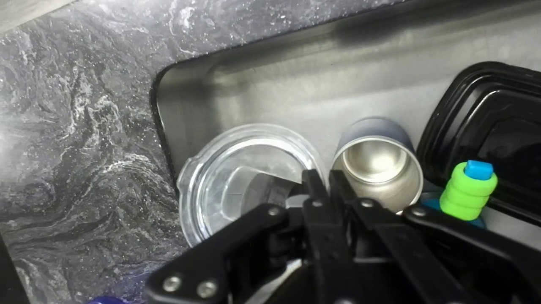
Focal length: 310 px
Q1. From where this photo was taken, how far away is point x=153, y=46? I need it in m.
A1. 0.301 metres

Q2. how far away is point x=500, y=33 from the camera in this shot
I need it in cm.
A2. 32.2 centimetres

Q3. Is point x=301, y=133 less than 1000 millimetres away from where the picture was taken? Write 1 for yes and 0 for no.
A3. 1

